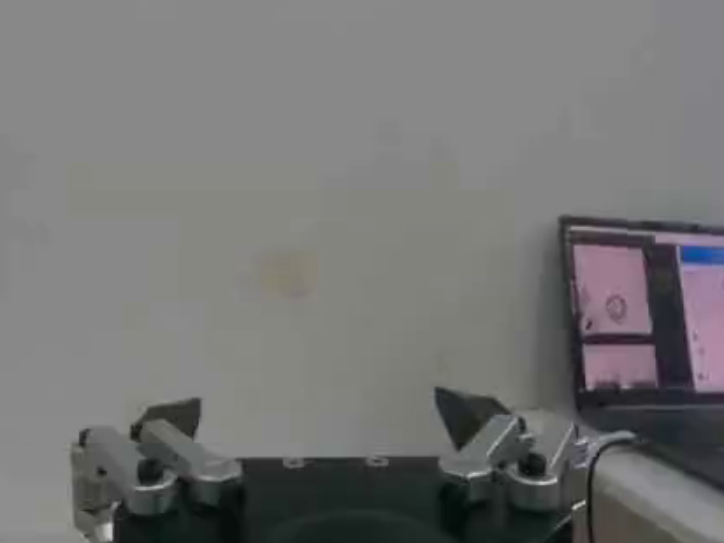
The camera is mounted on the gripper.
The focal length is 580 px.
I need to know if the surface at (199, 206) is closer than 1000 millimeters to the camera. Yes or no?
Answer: Yes
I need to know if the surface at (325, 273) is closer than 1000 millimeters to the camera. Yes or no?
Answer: Yes
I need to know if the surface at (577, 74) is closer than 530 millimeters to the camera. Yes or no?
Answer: No
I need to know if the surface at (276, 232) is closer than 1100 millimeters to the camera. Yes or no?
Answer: Yes
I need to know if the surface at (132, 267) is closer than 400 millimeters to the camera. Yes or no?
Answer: No
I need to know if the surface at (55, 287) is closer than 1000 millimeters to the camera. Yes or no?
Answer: Yes
